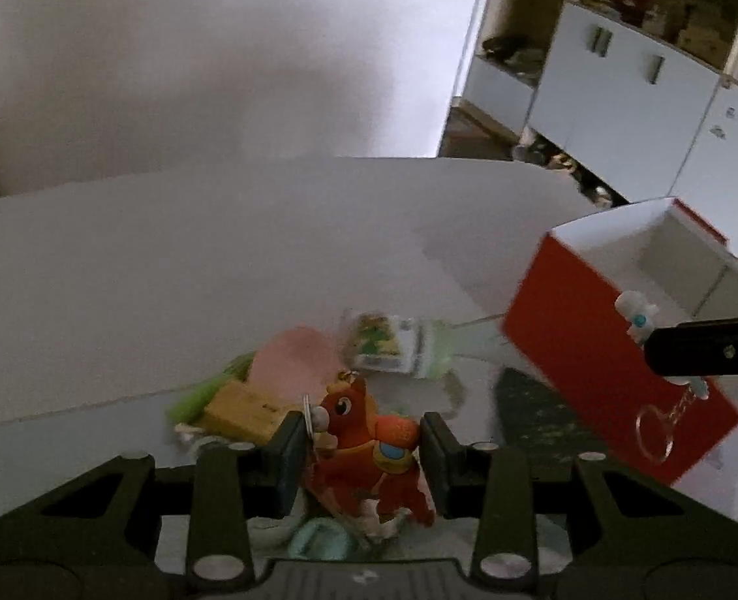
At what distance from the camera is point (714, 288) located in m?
0.47

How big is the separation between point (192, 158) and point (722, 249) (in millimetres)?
1160

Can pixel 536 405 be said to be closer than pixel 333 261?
Yes

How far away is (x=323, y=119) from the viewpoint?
126.6 centimetres

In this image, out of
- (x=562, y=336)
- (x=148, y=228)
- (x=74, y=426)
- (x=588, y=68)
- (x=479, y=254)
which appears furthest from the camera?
(x=588, y=68)

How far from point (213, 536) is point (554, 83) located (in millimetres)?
2796

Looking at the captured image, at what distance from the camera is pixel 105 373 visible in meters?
0.32

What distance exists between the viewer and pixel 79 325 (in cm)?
34.3

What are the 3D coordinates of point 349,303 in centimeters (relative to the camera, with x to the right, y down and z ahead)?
(-1.7, 0.3, 41.9)

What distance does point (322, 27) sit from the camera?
1075 millimetres

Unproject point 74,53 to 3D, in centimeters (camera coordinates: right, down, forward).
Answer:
(-65.0, -55.1, 84.5)

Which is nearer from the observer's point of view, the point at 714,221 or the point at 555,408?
the point at 555,408

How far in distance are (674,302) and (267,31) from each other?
40.26 inches

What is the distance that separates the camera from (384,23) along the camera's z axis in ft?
3.72

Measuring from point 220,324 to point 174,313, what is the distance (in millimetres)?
40

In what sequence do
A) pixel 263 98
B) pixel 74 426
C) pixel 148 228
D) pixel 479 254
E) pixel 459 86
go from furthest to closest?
1. pixel 459 86
2. pixel 263 98
3. pixel 479 254
4. pixel 148 228
5. pixel 74 426

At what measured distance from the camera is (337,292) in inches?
16.88

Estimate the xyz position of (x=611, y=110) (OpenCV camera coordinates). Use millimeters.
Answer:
(1194, -939, 2080)

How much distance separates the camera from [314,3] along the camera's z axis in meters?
1.02

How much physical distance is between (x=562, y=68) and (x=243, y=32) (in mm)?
1948

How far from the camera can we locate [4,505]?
8.83 inches

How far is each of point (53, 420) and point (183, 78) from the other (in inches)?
38.68

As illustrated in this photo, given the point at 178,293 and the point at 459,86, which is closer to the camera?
the point at 178,293
